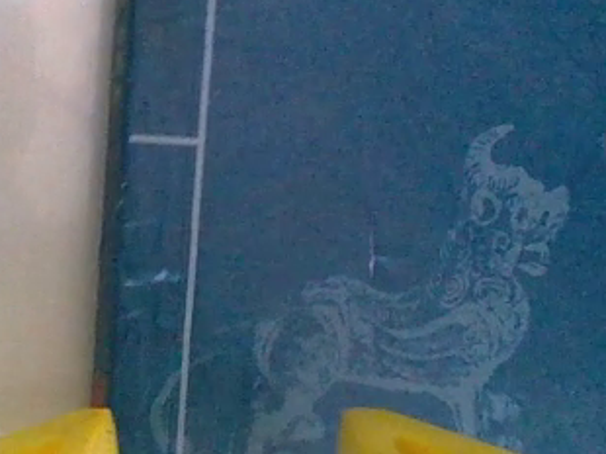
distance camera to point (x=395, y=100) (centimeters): 11.1
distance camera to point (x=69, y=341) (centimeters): 10.4
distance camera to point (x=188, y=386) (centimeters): 10.5
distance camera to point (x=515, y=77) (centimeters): 11.8
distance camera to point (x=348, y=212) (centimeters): 11.1
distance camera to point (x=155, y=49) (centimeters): 9.4
